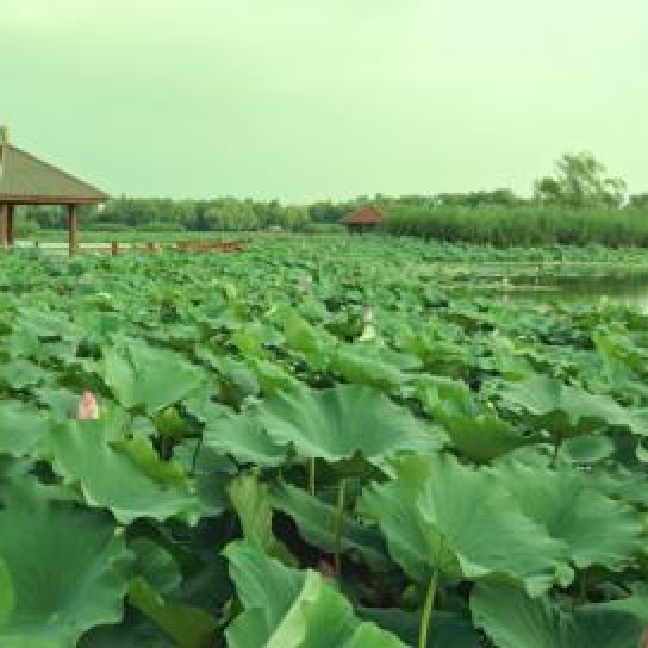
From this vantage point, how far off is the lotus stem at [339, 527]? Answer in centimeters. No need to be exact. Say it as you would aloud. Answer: two hundred six centimetres
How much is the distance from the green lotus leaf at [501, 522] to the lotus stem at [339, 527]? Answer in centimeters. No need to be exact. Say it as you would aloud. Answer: twenty-nine centimetres
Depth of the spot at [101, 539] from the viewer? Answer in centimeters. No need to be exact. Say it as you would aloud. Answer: two hundred centimetres
